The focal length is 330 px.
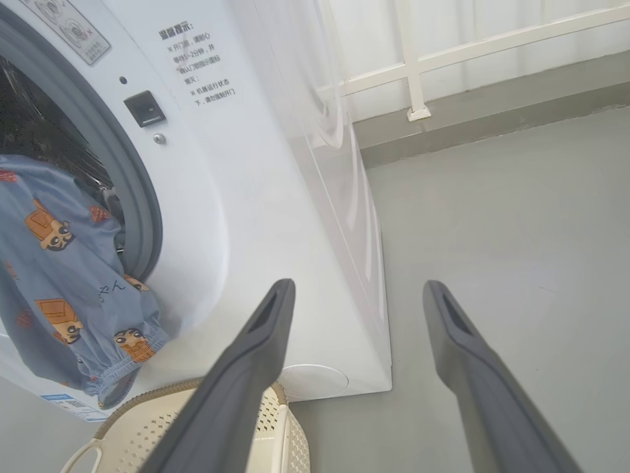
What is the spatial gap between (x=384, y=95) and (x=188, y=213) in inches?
38.48

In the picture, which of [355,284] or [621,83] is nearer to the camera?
[355,284]

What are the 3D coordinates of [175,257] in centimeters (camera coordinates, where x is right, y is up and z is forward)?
(-14.1, -2.1, 34.6)

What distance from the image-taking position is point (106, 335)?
33.9 centimetres

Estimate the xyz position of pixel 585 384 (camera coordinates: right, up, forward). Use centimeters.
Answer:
(35.5, -19.3, 37.4)

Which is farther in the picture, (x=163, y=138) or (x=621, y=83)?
(x=621, y=83)

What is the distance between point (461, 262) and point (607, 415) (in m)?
0.33

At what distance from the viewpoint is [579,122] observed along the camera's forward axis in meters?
0.86

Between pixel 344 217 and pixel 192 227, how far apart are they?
6.25 inches

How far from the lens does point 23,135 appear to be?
613 mm

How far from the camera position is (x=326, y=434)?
1.491 ft

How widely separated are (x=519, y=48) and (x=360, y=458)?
1226 millimetres

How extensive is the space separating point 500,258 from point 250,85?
1.831 ft

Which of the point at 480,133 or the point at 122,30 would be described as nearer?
the point at 122,30

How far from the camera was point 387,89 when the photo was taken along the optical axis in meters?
1.09

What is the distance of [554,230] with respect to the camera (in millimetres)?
594

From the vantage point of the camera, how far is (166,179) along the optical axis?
29.1 centimetres

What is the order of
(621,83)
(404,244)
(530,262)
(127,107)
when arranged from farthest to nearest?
1. (621,83)
2. (404,244)
3. (530,262)
4. (127,107)

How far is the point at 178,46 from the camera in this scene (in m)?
0.21

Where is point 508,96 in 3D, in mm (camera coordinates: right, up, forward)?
(603, 442, 988)

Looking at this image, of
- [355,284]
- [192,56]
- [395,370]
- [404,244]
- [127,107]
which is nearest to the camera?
[192,56]

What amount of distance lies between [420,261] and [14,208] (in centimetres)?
60.6

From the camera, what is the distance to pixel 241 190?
26.7 cm
